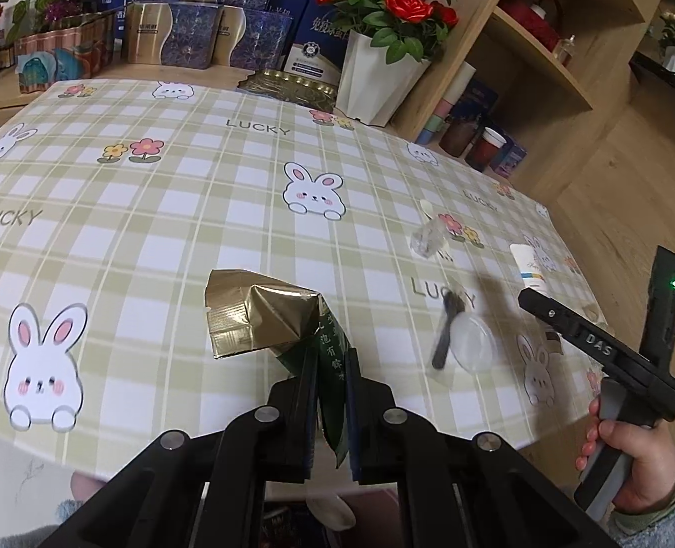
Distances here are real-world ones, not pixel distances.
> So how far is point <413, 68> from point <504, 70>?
Approximately 54.1 centimeters.
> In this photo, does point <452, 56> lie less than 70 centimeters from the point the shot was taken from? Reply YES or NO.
YES.
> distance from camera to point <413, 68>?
Approximately 48.5 centimeters.
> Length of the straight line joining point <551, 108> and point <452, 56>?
Approximately 43.6 centimeters.
